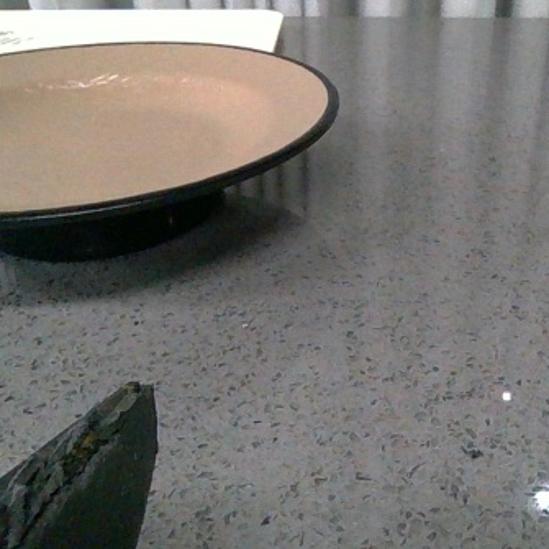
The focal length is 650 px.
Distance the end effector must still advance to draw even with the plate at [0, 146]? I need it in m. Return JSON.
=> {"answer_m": 0.22}
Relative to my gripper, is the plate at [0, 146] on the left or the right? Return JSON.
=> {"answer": "left"}
